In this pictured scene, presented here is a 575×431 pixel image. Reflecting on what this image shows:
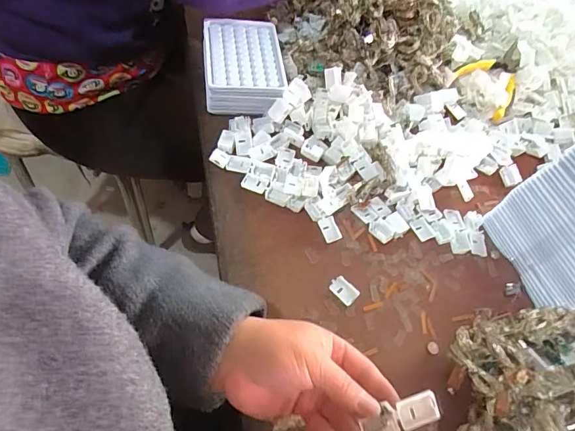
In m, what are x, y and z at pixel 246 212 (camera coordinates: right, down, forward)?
(-0.045, -0.003, 0.451)

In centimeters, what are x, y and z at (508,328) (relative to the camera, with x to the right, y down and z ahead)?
(21.8, 11.2, 41.7)

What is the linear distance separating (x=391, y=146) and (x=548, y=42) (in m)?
0.38

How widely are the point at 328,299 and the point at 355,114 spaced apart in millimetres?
233

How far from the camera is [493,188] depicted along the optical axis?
1.809 feet

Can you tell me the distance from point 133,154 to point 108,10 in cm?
23.8

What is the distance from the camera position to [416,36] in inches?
22.53

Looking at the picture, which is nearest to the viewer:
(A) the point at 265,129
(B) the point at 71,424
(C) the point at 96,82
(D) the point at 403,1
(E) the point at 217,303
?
(B) the point at 71,424

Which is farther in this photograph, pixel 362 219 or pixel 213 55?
pixel 213 55

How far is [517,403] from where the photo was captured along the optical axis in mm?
371

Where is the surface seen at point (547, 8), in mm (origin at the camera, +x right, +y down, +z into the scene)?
(434, -346, 707)

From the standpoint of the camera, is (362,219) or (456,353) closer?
(456,353)

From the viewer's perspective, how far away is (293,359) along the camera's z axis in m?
0.28

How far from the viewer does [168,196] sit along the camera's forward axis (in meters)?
1.29

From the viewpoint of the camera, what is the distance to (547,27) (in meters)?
0.69

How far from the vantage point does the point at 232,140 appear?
48.5cm

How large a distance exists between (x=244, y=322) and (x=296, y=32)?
473 millimetres

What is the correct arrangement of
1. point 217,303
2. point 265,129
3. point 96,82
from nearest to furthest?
1. point 217,303
2. point 265,129
3. point 96,82

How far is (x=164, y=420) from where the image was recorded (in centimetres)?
23.3

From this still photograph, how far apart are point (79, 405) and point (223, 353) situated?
0.330 feet

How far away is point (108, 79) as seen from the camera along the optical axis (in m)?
0.66

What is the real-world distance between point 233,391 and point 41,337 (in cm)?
13.5

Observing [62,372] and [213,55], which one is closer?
[62,372]
